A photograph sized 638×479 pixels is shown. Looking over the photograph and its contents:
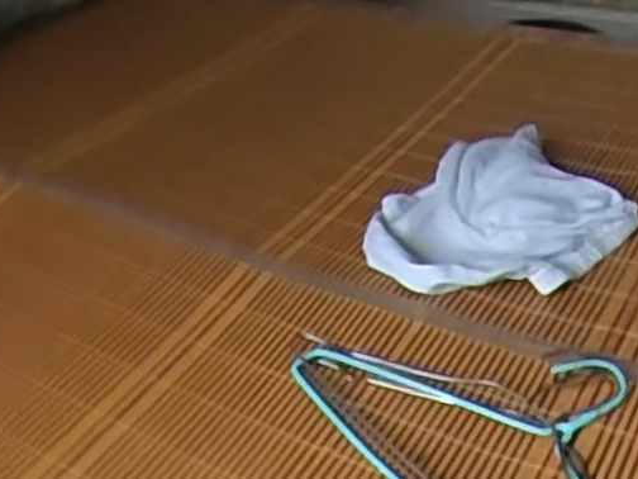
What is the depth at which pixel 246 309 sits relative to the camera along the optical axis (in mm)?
841

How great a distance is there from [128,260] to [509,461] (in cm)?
42.2

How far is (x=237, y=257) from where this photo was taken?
2.967 ft

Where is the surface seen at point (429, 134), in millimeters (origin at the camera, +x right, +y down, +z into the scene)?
(135, -127, 1112)

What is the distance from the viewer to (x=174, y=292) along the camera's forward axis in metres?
0.87

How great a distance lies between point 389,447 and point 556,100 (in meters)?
0.59

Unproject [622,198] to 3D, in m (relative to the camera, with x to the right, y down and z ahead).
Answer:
(0.303, -0.041, 0.917)

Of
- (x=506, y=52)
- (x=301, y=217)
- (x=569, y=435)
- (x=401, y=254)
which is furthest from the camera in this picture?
(x=506, y=52)

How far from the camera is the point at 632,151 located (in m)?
1.03

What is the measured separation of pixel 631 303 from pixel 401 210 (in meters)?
0.24

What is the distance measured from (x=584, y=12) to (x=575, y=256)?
1358mm

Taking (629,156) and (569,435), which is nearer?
(569,435)

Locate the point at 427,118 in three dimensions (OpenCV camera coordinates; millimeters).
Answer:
(133, -149, 1124)

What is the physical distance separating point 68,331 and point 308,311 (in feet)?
0.73

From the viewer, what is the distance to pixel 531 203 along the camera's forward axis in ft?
3.02

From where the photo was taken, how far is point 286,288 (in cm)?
85.7

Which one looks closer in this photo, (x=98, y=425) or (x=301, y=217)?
(x=98, y=425)

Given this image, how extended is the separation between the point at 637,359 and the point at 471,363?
0.14m

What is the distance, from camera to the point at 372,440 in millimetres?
719

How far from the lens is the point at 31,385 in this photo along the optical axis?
31.09 inches

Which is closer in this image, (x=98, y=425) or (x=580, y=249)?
(x=98, y=425)

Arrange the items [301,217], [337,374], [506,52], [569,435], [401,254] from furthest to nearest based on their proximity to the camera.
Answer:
1. [506,52]
2. [301,217]
3. [401,254]
4. [337,374]
5. [569,435]

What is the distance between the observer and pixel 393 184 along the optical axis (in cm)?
102.2
